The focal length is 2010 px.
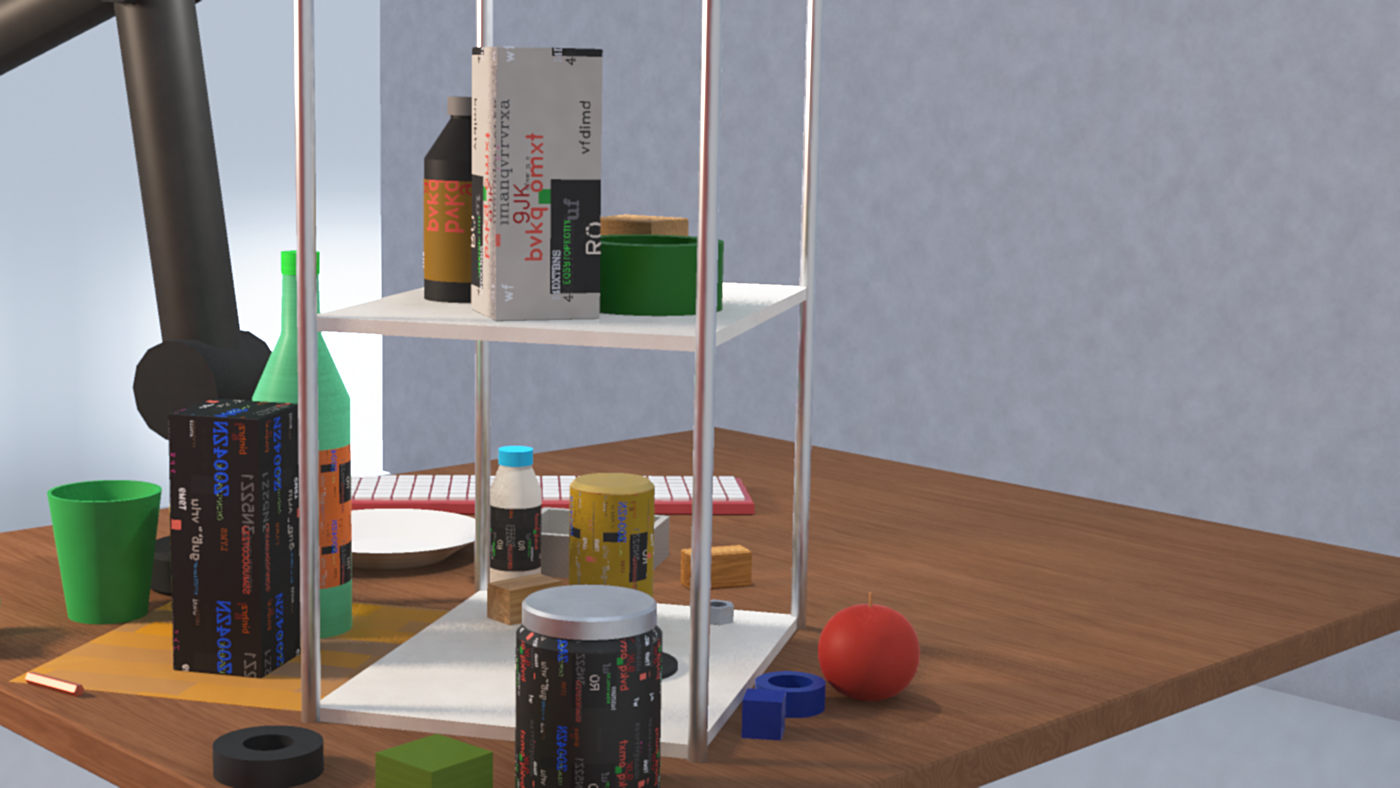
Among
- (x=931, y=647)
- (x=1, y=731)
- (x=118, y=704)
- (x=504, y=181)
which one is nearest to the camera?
(x=504, y=181)

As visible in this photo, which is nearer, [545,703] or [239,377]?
[545,703]

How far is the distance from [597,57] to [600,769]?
0.464 metres

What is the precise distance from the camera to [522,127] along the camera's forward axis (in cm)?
131.5

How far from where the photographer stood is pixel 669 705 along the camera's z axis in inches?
54.95

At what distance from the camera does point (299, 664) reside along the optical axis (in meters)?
1.507

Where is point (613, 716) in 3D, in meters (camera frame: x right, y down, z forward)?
(-0.051, 0.192, 1.195)

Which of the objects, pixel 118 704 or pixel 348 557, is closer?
pixel 118 704

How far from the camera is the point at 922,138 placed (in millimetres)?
5259

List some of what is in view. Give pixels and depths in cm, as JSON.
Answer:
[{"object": "nut", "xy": [721, 612], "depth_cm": 160.3}, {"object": "block", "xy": [724, 567], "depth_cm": 175.6}]

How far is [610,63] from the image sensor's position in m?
6.062

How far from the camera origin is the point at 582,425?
630.9cm

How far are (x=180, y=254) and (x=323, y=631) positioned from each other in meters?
0.345

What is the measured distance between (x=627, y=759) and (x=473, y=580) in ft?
1.938

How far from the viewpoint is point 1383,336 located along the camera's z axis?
441.8 cm

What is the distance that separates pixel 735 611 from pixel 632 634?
0.456 meters

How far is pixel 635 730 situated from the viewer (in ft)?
3.952

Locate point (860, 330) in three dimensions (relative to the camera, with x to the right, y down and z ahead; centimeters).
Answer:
(43.7, -17.3, 547.1)
